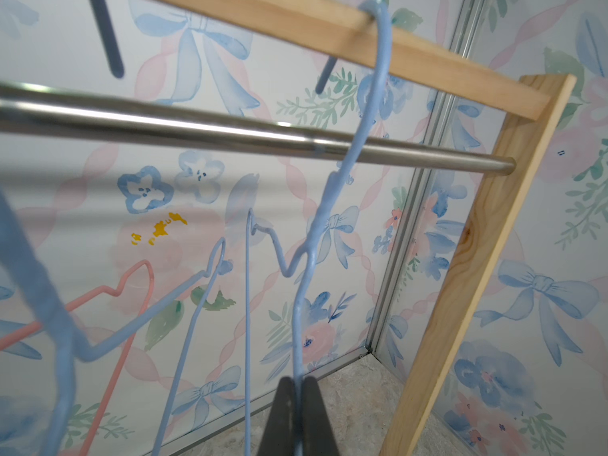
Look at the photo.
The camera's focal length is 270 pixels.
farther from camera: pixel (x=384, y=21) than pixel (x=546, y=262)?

Nope.

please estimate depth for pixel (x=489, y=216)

7.1 inches.

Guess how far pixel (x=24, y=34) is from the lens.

9.9 inches.

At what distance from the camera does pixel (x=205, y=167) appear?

15.3 inches.

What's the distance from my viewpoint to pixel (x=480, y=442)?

24.7 inches.

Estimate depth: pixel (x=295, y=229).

20.9 inches.

